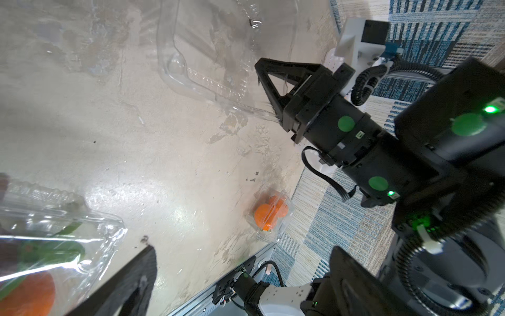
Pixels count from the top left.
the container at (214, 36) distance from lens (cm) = 22.1
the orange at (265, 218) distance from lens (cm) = 46.9
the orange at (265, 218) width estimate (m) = 0.056
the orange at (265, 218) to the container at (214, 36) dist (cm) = 39.9
